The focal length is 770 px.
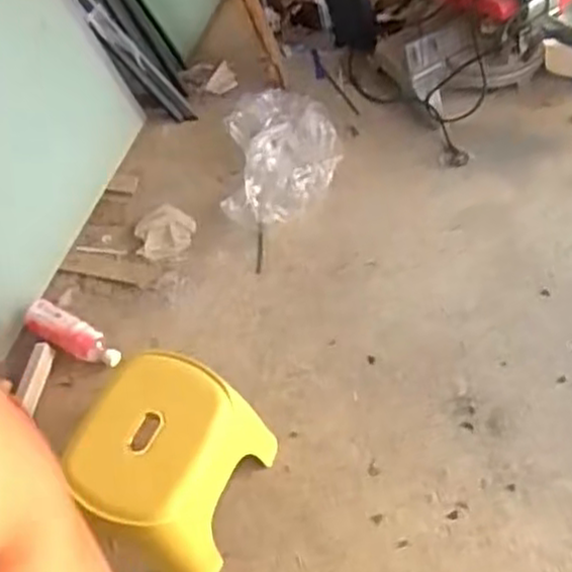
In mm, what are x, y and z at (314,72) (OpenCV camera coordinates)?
(66, -494, 1776)

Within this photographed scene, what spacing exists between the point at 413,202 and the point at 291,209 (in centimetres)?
25.5

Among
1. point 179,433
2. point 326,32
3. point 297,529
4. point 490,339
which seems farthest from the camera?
point 326,32

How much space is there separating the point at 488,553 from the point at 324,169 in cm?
78.0

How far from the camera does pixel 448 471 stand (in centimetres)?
132.1

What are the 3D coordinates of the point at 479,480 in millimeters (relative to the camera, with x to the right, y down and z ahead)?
(322, 323, 1302)

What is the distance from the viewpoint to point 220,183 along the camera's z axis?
5.445ft

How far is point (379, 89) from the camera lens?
1687 mm

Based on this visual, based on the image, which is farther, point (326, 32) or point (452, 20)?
point (326, 32)

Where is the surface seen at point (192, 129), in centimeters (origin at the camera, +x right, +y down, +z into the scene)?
(-20.6, -34.4, 169.2)

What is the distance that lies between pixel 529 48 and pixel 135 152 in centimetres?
89.1

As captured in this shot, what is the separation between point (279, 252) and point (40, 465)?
1.24m

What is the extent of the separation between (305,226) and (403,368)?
0.36 m

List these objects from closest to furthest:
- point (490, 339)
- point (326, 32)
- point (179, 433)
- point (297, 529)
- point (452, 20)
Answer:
point (179, 433) < point (297, 529) < point (490, 339) < point (452, 20) < point (326, 32)

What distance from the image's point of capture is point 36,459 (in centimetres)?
30.9

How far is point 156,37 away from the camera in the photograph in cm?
169.5

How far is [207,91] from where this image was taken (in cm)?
180.2

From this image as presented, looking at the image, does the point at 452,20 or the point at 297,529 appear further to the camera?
the point at 452,20

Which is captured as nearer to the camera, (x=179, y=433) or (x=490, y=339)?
(x=179, y=433)

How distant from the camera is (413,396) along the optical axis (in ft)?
4.59

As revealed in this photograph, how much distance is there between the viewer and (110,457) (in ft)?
3.78

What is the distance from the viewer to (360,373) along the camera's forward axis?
56.36 inches

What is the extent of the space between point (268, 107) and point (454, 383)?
70.6 cm
